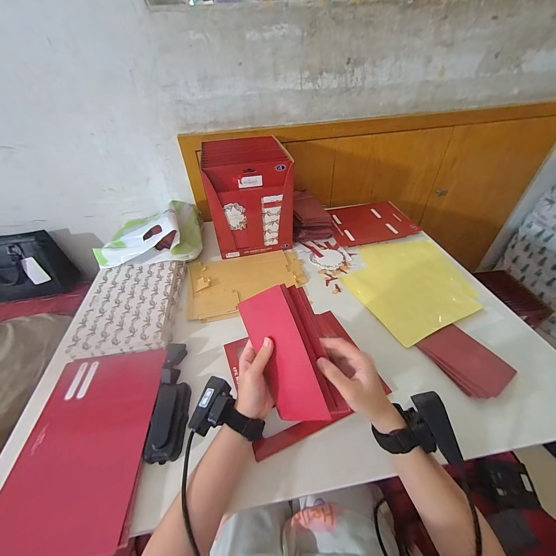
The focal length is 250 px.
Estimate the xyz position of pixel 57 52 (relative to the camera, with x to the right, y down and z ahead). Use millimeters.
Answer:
(-498, -508, 557)

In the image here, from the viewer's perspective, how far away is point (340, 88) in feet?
2.23

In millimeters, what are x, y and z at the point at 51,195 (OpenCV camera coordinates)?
(-688, -250, 748)

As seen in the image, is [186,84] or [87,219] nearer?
[186,84]

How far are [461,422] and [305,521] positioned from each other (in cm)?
30.0

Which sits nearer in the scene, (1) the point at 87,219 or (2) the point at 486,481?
(2) the point at 486,481

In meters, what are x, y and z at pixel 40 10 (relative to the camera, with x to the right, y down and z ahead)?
(-0.492, -0.553, 0.511)

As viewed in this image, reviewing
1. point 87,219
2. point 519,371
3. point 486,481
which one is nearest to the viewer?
point 519,371

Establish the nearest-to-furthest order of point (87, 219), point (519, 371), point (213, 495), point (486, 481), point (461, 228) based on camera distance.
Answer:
point (213, 495) < point (519, 371) < point (486, 481) < point (87, 219) < point (461, 228)

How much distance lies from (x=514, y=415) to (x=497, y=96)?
0.96 meters

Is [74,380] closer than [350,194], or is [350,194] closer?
[74,380]

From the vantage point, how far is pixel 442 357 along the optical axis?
1.434ft

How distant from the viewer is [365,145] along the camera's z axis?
790 millimetres

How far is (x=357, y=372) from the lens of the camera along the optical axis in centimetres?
30.8

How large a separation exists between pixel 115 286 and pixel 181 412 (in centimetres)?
35.6

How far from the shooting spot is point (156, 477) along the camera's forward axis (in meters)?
0.34

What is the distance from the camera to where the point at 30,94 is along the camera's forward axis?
1.970 feet

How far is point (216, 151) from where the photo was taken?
633 mm

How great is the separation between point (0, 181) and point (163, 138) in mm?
478

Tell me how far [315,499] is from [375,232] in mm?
644

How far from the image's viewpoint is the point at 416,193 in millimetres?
931

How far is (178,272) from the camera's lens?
628mm

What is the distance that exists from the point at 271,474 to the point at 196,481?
10.4 centimetres
